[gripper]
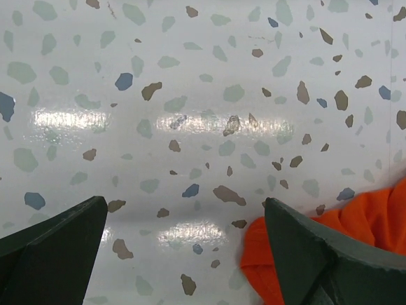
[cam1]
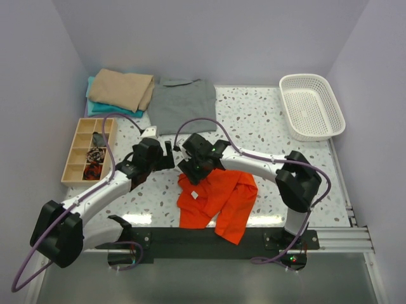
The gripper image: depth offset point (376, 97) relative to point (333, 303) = 7.5 inches
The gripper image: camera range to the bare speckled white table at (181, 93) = 8.9 inches
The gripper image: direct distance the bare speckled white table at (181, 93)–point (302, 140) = 4.5 inches
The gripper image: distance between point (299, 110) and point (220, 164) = 3.5 inches
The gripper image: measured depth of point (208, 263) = 9.0 inches
